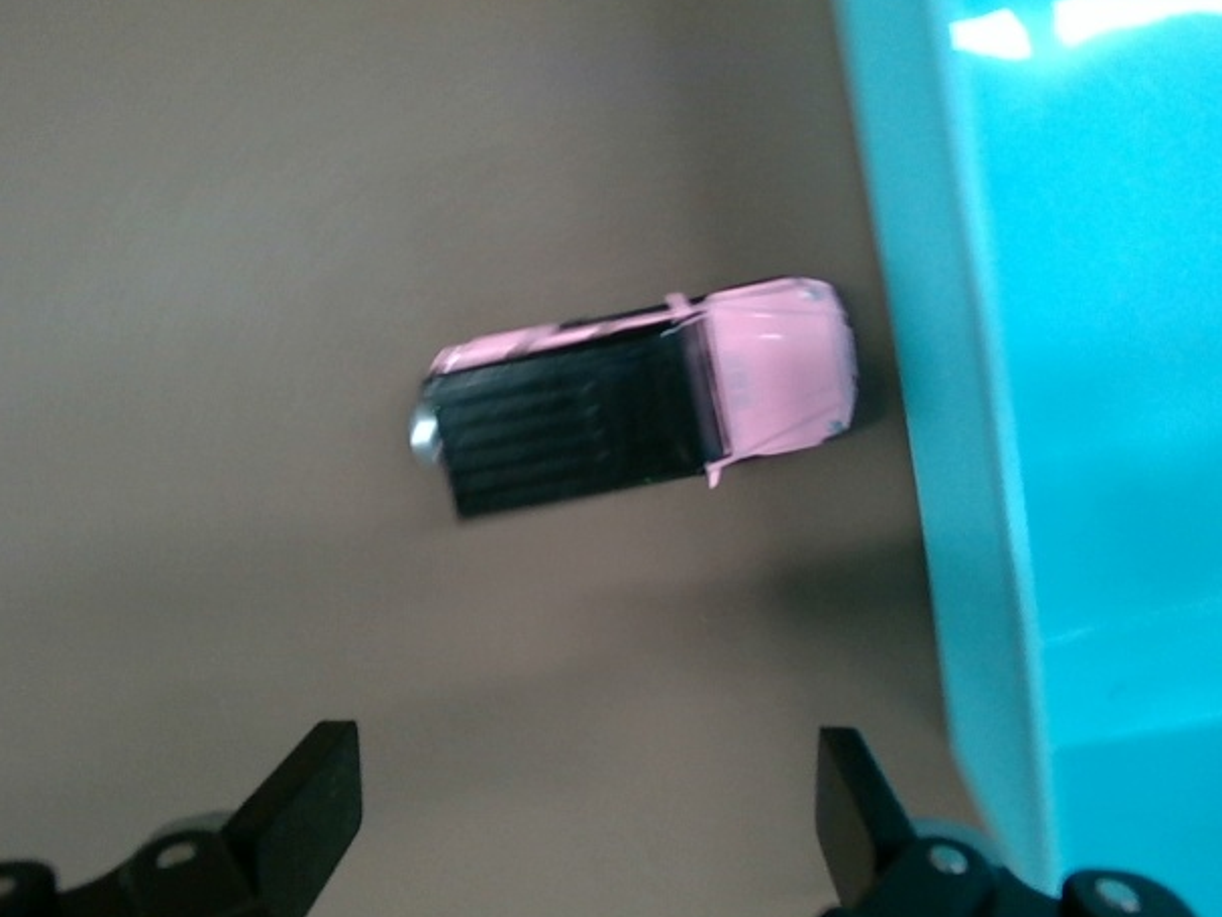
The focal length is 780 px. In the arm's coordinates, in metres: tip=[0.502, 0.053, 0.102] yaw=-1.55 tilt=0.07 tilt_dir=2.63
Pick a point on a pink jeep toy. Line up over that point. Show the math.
Pink jeep toy: pixel (645, 400)
Going straight down, the gripper lands at: (616, 620)
Gap right in the image ≈ 0.009 m
Gap up in the image ≈ 0.067 m
Image right, in the arm's axes = (cos(yaw), sin(yaw)) = (cos(-1.55), sin(-1.55)) = (0.021, -1.000)
Image up, in the arm's axes = (-sin(yaw), cos(yaw)) = (1.000, 0.021)
Move = gap right × image right + gap up × image up = 0.009 × (0.021, -1.000) + 0.067 × (1.000, 0.021) = (0.067, -0.008) m
Target = tip + move = (0.502, 0.053) + (0.067, -0.008) = (0.569, 0.045) m
Distance to move = √(0.067² + (-0.008)²) = 0.067 m
Lined up to begin with (within 0.02 m)? 0.067 ≥ 0.02, so no
